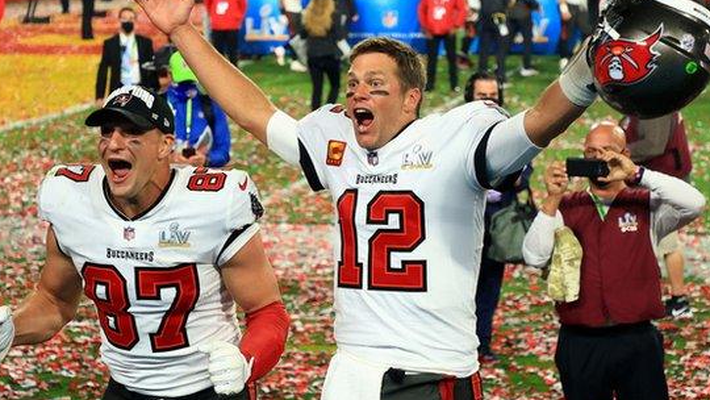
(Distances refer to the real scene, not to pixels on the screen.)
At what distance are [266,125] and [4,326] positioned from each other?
1.45m

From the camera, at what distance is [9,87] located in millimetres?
28096

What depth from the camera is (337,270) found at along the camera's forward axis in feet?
21.3

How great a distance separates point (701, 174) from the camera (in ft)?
65.7

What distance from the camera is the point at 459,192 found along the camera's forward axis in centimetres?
632

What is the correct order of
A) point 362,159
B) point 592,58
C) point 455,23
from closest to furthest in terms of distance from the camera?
point 592,58 < point 362,159 < point 455,23

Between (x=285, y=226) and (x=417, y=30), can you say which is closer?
(x=285, y=226)

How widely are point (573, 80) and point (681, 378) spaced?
20.2ft

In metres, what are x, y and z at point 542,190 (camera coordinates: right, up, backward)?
(2.29, 0.12, -18.90)

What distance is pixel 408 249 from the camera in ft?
20.7

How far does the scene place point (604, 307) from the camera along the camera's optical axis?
27.2 ft

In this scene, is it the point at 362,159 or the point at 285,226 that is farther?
the point at 285,226

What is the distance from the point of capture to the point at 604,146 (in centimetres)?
839

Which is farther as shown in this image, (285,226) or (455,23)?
(455,23)

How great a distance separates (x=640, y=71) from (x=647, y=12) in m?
0.22

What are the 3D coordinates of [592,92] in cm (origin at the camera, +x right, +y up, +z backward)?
(85, 38, -555)

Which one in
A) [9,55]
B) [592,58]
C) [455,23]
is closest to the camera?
[592,58]

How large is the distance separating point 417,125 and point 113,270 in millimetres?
1420

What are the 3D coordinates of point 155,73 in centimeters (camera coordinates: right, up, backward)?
(-175, 111, -1358)

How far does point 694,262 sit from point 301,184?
19.7ft

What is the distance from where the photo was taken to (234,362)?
5770 mm

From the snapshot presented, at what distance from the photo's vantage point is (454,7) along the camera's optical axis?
87.4 ft

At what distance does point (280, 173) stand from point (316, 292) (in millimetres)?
6485
